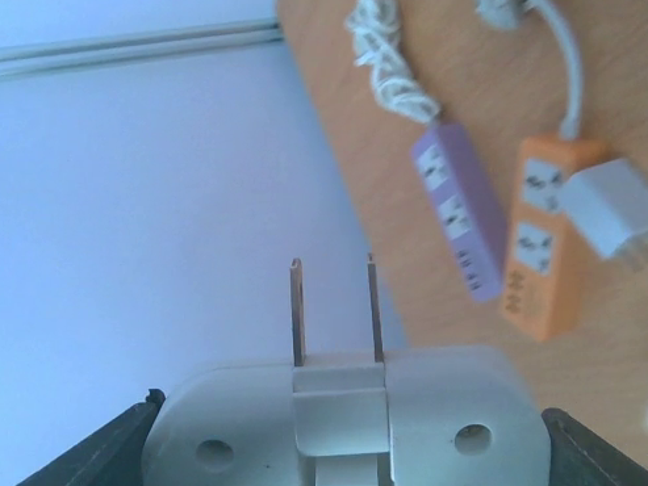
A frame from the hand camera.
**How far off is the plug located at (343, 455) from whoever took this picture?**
0.078 m

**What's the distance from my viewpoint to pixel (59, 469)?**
0.067 m

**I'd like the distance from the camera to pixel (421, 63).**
0.489 m

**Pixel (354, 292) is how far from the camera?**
0.733 m

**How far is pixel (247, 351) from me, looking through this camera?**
0.675 m

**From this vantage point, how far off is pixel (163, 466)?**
0.079 m

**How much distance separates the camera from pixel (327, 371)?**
0.081 m

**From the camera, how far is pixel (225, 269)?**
0.698 m

